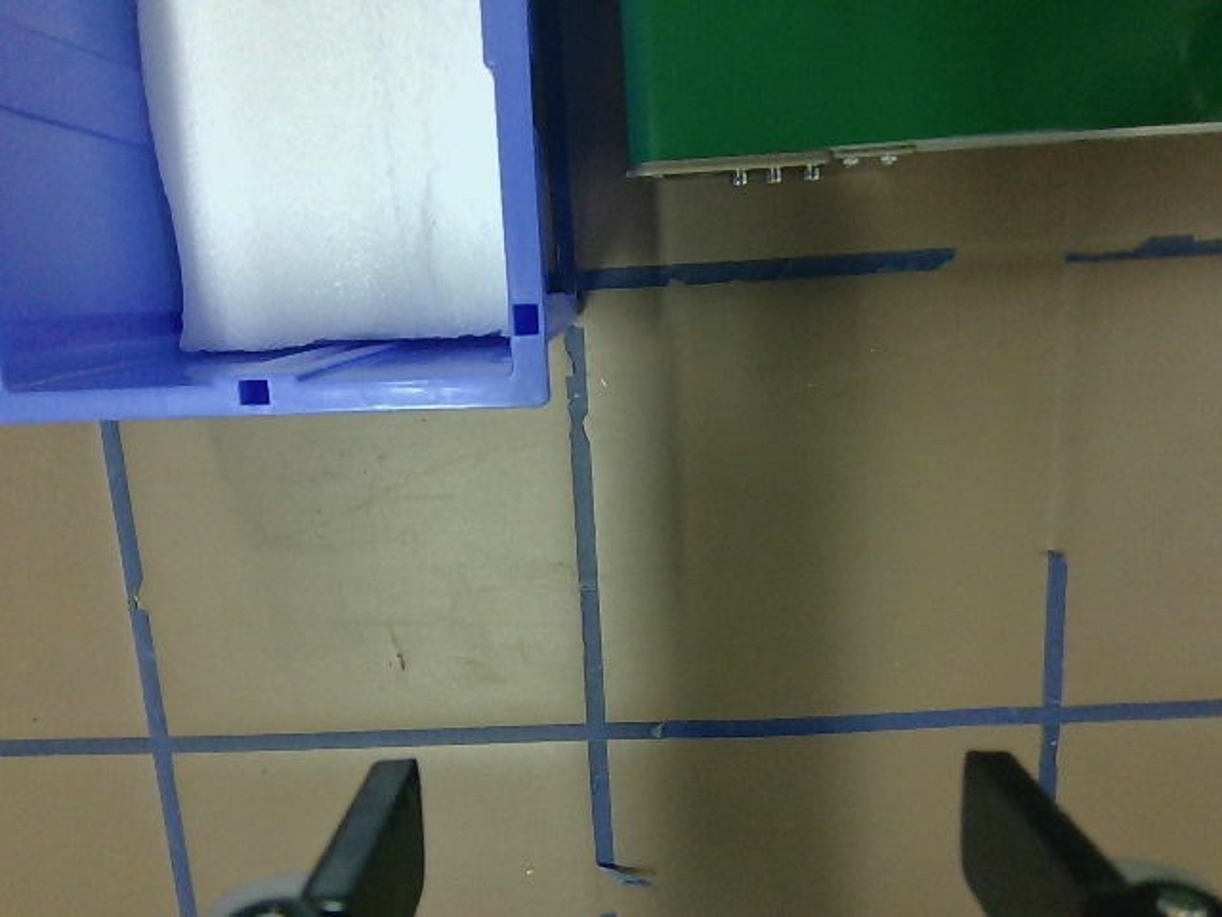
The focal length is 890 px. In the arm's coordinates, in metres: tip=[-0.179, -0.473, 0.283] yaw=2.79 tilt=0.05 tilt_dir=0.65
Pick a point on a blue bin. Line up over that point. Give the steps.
Blue bin: at (90, 291)
Where the gripper would land: (658, 487)
Gap right in the picture ≈ -0.228 m
Gap up in the picture ≈ 0.101 m
Picture right, in the arm's axes = (cos(yaw), sin(yaw)) = (cos(2.79), sin(2.79)) = (-0.939, 0.344)
Picture up, in the arm's axes = (-sin(yaw), cos(yaw)) = (-0.344, -0.939)
Move = gap right · picture right + gap up · picture up = -0.228 · (-0.939, 0.344) + 0.101 · (-0.344, -0.939) = (0.179, -0.173) m
Goal = tip + move = (-0.179, -0.473) + (0.179, -0.173) = (0.000, -0.646) m
Length of the move = √(0.179² + (-0.173)²) = 0.249 m
Lined up to begin with (within 0.02 m)? 0.249 ≥ 0.02, so no
